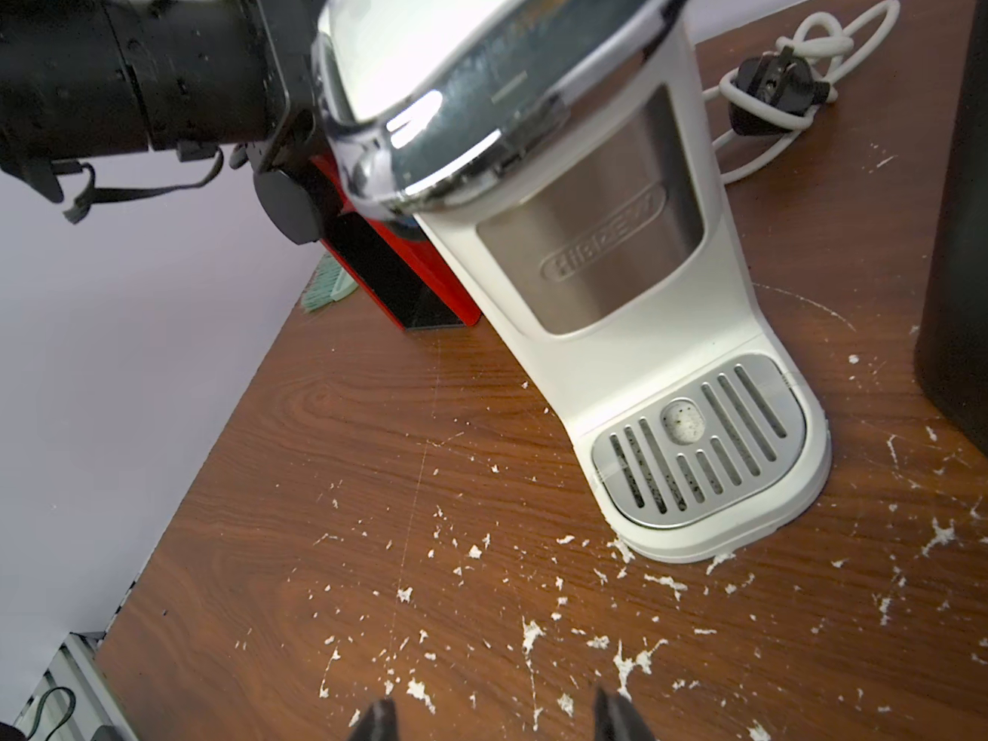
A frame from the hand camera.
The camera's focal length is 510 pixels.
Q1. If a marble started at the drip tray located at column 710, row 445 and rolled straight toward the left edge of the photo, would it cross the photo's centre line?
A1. Yes.

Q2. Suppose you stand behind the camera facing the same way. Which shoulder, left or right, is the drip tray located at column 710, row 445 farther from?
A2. Left.

